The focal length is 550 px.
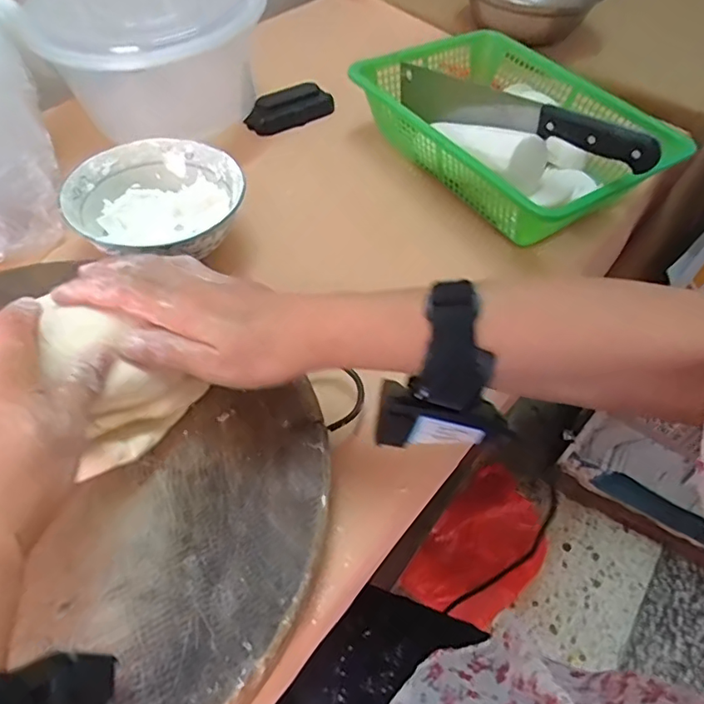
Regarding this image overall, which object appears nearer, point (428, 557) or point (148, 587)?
point (148, 587)

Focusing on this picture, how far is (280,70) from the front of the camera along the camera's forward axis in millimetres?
943

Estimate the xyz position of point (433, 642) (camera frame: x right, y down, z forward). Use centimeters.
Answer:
(7.2, 25.6, 48.2)

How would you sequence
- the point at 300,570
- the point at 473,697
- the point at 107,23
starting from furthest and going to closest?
the point at 107,23
the point at 473,697
the point at 300,570

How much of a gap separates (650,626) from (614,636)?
7.7cm

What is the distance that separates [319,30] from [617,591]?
112.6 cm

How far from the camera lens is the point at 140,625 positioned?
28.0 cm

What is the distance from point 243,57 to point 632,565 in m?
1.096

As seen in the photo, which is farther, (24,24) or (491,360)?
(24,24)

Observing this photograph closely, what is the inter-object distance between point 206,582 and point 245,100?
0.530 meters

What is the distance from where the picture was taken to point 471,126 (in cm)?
55.5

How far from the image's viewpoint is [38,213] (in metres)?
0.487

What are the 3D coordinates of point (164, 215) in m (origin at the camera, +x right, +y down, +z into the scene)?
(-0.172, -0.125, 0.502)

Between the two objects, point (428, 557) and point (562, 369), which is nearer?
point (562, 369)

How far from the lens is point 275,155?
651mm

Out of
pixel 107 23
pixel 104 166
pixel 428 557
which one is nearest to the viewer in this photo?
pixel 104 166

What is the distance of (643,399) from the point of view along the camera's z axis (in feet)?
0.907

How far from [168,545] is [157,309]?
13.1 cm

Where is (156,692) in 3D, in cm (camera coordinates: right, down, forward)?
(-9.4, 16.3, 26.3)

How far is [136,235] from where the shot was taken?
0.488 metres

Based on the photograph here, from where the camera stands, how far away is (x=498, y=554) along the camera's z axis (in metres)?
1.044

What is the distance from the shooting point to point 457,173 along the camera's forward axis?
553 millimetres

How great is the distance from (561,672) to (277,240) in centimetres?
54.3
